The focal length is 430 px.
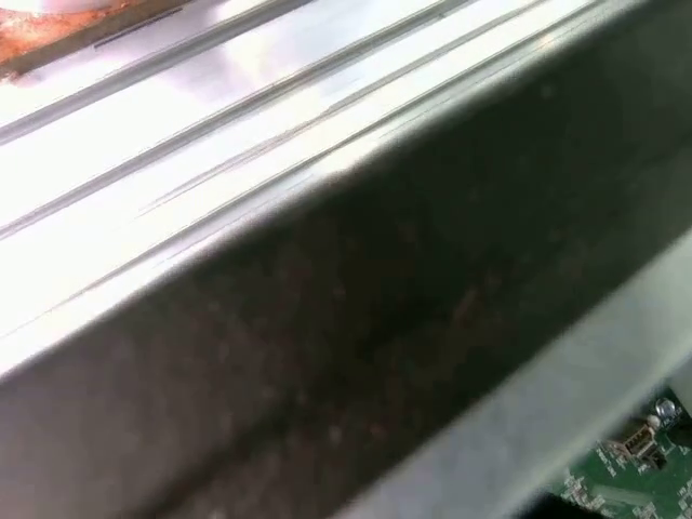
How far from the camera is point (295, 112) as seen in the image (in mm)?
203

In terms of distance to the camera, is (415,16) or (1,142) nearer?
(1,142)

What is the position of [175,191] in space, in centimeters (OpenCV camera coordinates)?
(-7.5, -3.2, 18.8)

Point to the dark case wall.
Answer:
(433, 325)

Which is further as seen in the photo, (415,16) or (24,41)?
(415,16)

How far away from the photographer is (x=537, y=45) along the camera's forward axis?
228mm

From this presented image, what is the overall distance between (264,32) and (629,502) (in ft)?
0.87

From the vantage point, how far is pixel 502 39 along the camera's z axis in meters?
0.23

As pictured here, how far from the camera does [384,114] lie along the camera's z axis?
20.8 cm

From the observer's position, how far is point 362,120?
0.675 ft

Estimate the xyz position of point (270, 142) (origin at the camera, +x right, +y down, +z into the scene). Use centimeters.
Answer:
(-3.5, -5.7, 19.8)

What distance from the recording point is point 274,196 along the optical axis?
0.19m

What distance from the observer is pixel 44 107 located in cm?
18.6

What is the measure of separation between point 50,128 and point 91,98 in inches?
0.85

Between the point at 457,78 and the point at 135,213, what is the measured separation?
168 millimetres

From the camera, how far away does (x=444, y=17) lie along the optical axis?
8.78 inches

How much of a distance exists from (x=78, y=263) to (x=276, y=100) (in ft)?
0.37
